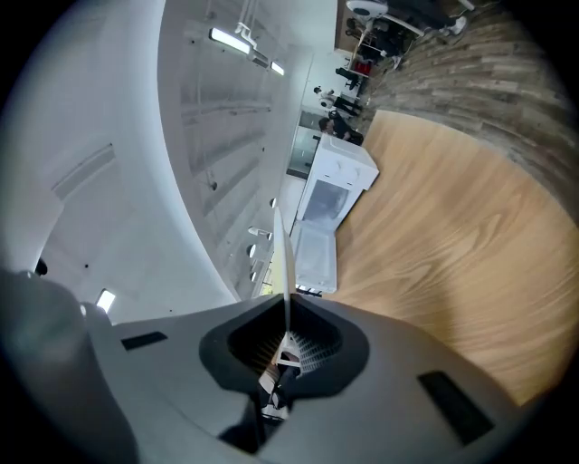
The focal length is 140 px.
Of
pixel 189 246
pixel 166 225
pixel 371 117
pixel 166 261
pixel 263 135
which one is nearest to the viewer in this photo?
pixel 166 225

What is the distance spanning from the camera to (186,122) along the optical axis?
178.5 cm

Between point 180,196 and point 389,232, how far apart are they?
5.280ft

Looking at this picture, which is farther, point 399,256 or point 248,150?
point 248,150

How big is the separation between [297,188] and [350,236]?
19.739 ft

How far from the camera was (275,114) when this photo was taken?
4.490 m

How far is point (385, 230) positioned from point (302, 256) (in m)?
0.373

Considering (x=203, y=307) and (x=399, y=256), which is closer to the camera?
(x=399, y=256)

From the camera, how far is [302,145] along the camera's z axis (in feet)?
17.728

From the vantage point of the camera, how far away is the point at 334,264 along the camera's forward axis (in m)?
0.618

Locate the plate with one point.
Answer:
(282, 264)

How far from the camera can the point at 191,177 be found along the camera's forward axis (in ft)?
3.796

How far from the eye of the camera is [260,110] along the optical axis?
13.005 feet

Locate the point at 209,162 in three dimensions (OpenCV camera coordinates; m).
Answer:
(-2.034, -1.692, 2.952)

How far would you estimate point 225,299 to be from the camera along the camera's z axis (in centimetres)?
469.7

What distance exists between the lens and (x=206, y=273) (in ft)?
9.613

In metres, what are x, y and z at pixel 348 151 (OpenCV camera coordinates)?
(0.243, -0.325, 0.499)

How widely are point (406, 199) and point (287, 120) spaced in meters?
6.046
